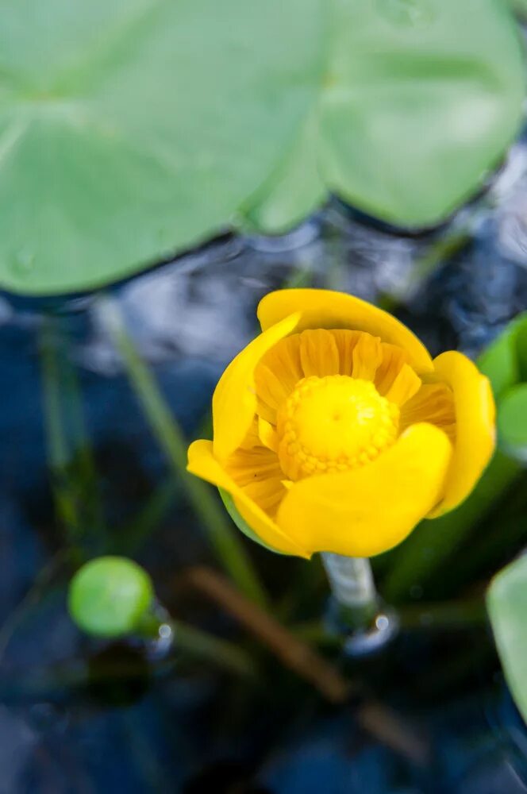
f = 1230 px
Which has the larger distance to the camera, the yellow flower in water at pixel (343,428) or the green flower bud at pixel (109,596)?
green flower bud
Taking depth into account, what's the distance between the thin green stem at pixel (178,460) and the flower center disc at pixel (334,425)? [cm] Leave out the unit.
10.3
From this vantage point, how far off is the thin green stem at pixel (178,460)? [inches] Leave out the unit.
10.6
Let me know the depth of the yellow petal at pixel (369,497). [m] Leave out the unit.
0.163
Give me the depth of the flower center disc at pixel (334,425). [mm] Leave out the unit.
172
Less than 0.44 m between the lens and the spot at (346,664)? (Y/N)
Y
